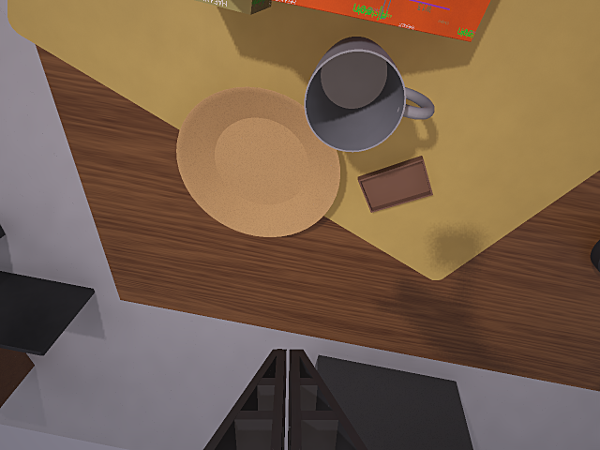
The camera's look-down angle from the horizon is 52 deg.
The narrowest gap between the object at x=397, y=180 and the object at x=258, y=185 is 3 centimeters.
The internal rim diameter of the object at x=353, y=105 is 8 centimeters.
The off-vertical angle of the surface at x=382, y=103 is 4 deg.
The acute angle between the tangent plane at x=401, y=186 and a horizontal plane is 0 deg.
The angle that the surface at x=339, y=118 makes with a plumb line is 4 deg.
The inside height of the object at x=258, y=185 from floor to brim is 2 centimeters.
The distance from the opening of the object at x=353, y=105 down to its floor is 10 centimeters.
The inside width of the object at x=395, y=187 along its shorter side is 5 centimeters.
